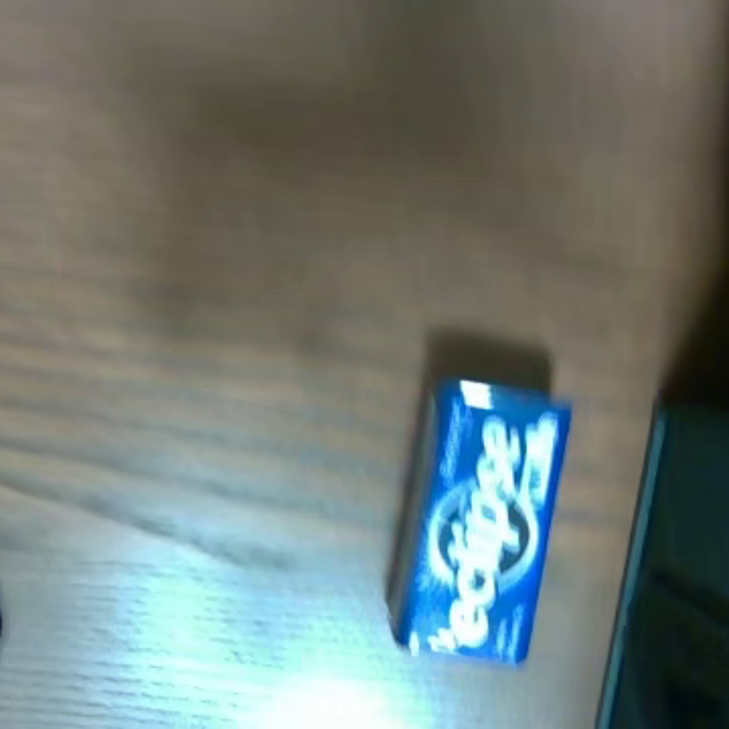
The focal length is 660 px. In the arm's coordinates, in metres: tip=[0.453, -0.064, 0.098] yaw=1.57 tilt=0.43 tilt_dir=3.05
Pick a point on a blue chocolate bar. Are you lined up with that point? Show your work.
Blue chocolate bar: pixel (466, 590)
Where the gripper would land: (287, 465)
Gap right in the picture ≈ 0.050 m
Gap up in the picture ≈ -0.031 m
Picture right, in the arm's axes = (cos(yaw), sin(yaw)) = (cos(1.57), sin(1.57)) = (0.001, 1.000)
Picture up, in the arm's axes = (-sin(yaw), cos(yaw)) = (-1.000, 0.001)
Move = gap right * picture right + gap up * picture up = 0.050 * (0.001, 1.000) + (-0.031) * (-1.000, 0.001) = (0.031, 0.050) m
Target = tip + move = (0.453, -0.064) + (0.031, 0.050) = (0.484, -0.014) m
Length of the move = sqrt(0.031^2 + 0.050^2) = 0.059 m
Lined up (within 0.02 m)? 0.059 >= 0.02, so no
